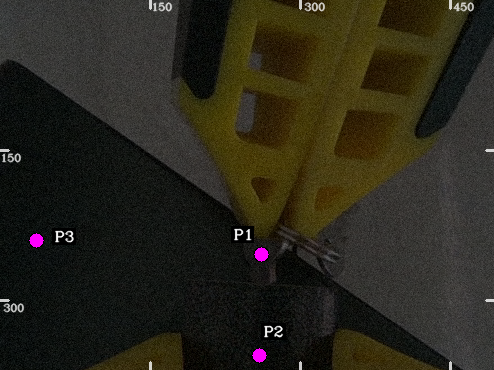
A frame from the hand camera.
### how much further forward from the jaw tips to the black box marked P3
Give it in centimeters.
2.1 cm

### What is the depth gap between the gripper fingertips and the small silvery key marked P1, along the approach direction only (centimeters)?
1.2 cm

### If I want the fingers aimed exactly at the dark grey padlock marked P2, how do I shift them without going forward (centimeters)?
0.0 cm to the right; 0.8 cm up

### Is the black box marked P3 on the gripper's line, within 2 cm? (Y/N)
N

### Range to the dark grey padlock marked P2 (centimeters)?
8.3 cm

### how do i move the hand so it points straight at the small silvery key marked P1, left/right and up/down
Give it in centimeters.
0.1 cm to the right; 1.9 cm up

